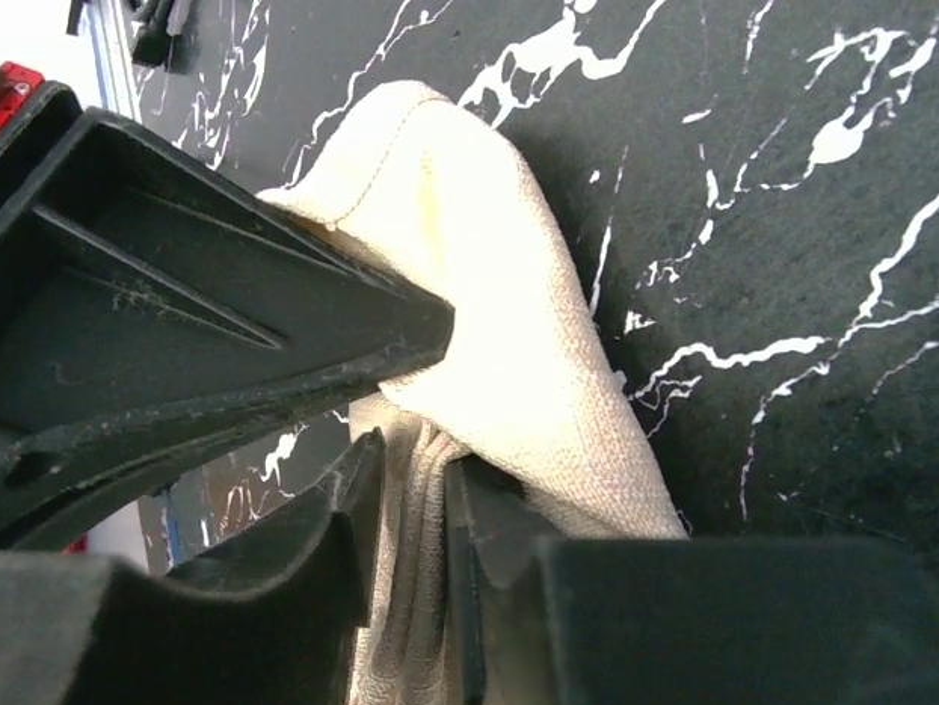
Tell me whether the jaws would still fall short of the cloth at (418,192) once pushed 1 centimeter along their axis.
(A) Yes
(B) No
A
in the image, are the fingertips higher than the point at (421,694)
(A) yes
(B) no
A
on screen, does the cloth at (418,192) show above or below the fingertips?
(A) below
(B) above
B
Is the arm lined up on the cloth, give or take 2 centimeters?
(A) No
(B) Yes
A
